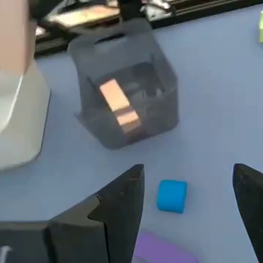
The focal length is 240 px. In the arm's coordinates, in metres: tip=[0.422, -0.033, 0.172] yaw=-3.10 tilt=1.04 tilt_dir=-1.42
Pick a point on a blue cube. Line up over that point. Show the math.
Blue cube: at (172, 197)
Where the gripper would land: (206, 255)
Offset right in the picture ~ -0.033 m
Offset up in the picture ~ 0.059 m
Picture right, in the arm's axes = (cos(yaw), sin(yaw)) = (cos(-3.10), sin(-3.10)) = (-0.999, -0.042)
Picture up, in the arm's axes = (-sin(yaw), cos(yaw)) = (0.042, -0.999)
Move = offset right * picture right + offset up * picture up = -0.033 * (-0.999, -0.042) + 0.059 * (0.042, -0.999) = (0.035, -0.058) m
Target = tip + move = (0.422, -0.033) + (0.035, -0.058) = (0.457, -0.091) m
Distance to move = sqrt(0.035**2 + (-0.058)**2) = 0.068 m
Lined up before the move (within 0.02 m)? 0.068 >= 0.02, so no
